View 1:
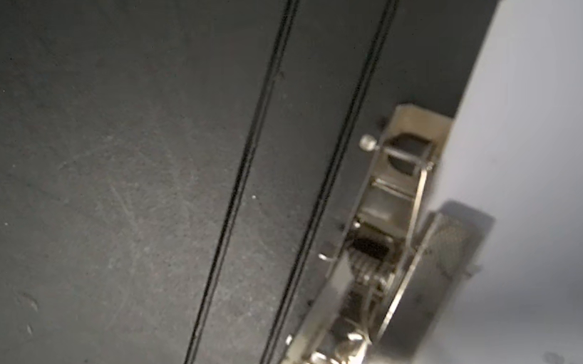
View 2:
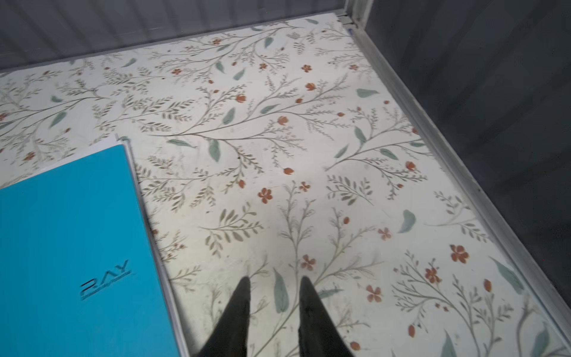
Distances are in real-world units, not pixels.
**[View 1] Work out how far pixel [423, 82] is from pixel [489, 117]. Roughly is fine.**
About 14 mm.

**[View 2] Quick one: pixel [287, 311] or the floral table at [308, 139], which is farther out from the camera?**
The floral table at [308, 139].

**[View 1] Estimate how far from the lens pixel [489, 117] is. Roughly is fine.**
About 100 mm.

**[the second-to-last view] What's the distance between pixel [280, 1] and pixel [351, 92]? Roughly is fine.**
About 24 mm.

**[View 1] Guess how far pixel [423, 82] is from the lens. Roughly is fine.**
About 104 mm.

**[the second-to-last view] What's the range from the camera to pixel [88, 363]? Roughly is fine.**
About 139 mm.

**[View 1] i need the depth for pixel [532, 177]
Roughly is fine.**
About 100 mm.

